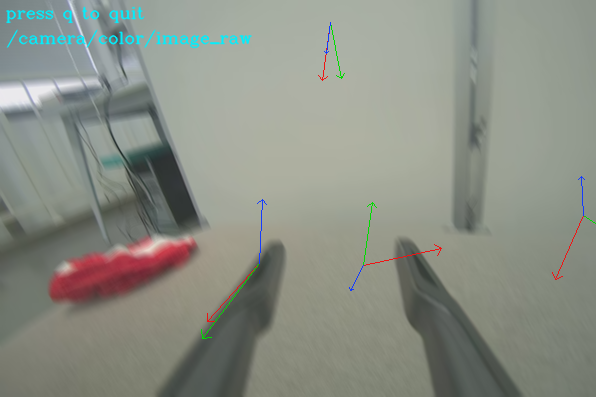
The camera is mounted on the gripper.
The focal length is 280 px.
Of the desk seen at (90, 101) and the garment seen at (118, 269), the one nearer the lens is the garment.
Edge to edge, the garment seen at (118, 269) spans 67 mm.
